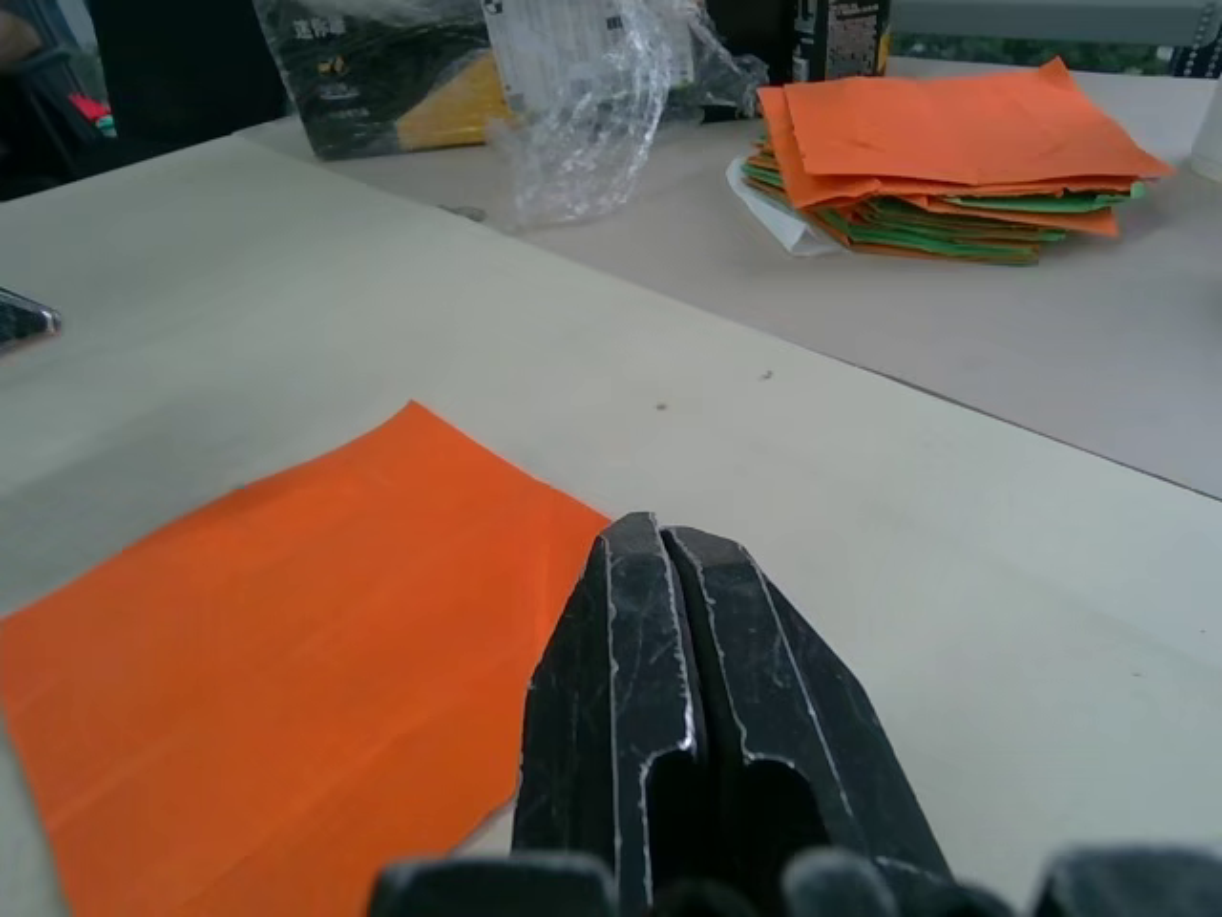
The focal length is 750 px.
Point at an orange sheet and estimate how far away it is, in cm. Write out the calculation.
Position in the image: (1016, 125)
Edges: (796, 132), (1107, 118)
Size in the image = sqrt((1107 - 796)^2 + (132 - 118)^2) = 311 px
Physical size: about 15.0 cm
Distance from the camera = focal length * physical size / size in the image = 750 * 15.0 / 311 = 36.2 cm
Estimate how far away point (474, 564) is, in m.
0.213
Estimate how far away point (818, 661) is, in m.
0.067
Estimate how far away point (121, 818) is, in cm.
16.5
